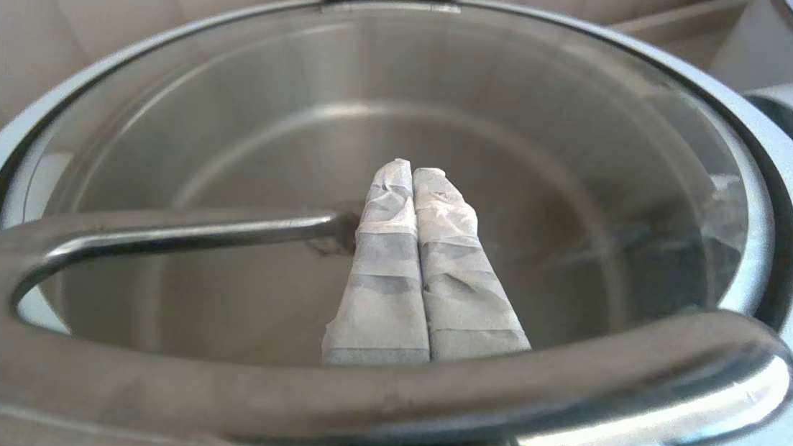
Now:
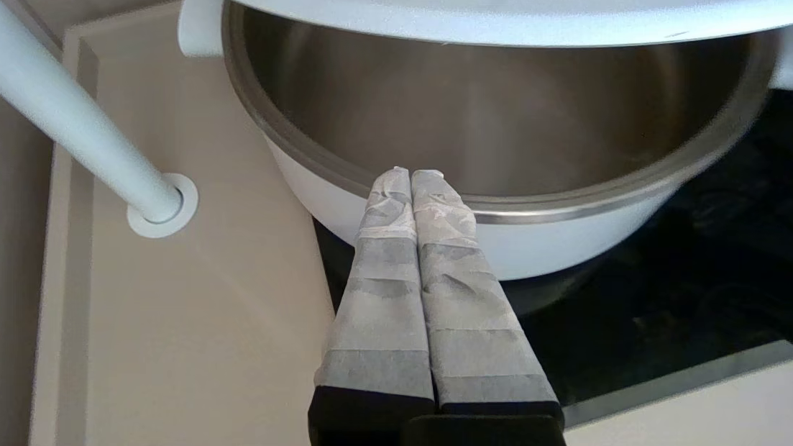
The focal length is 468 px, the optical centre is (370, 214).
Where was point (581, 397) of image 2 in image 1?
out of view
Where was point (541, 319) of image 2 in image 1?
out of view
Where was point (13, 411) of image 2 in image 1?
out of view
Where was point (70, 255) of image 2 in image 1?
out of view
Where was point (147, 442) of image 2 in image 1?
out of view
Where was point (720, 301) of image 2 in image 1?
out of view
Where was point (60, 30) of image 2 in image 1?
out of view
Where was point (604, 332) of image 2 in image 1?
out of view
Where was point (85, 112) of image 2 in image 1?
out of view
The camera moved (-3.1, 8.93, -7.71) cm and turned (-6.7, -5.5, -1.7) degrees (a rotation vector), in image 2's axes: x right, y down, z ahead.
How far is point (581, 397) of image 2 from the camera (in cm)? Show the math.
In image 1: out of view, so can't triangulate
Estimated depth ≈ 30.8 cm
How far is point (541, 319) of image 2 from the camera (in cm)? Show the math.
In image 1: out of view, so can't triangulate
Estimated depth ≈ 33.2 cm
